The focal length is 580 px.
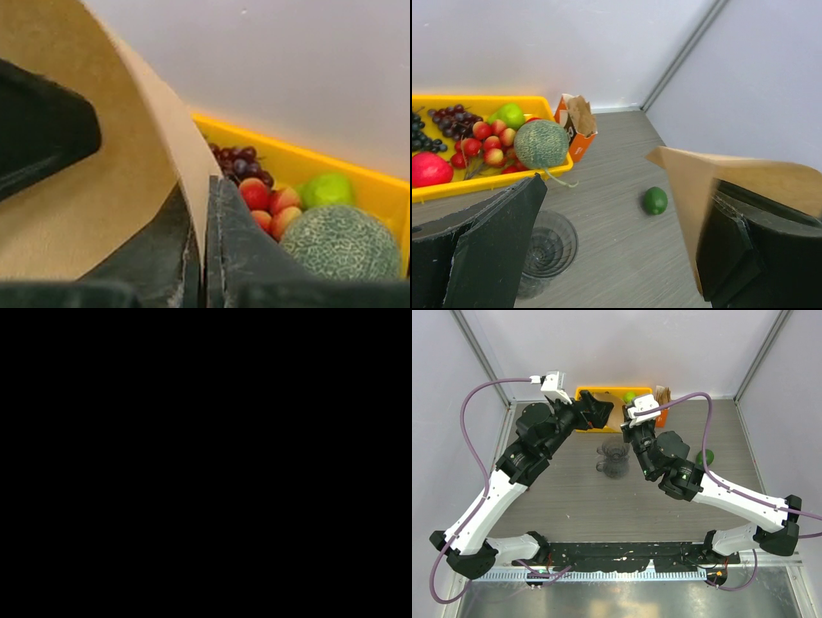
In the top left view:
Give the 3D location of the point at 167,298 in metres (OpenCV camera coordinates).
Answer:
(-0.005, 0.019, 0.076)

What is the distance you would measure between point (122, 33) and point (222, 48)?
13.9 centimetres

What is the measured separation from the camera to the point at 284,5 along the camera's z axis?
65.1cm

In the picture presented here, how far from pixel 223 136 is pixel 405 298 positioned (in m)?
0.75

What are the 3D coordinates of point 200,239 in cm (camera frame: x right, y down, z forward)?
(-0.1, 1.5, 10.3)

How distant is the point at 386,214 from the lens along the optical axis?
28.90 inches

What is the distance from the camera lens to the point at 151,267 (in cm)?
8.9

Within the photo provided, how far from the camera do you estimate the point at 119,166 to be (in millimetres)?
150

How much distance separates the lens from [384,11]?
615 mm

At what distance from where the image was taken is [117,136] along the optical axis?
5.85 inches

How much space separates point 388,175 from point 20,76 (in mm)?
681

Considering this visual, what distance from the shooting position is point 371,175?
735 millimetres

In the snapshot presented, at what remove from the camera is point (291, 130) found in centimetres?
75.8

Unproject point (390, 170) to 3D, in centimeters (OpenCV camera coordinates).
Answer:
(23.9, 2.1, 74.2)

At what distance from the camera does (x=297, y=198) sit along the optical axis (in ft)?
2.20

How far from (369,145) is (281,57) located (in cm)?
16.1

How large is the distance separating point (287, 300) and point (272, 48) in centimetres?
66.8
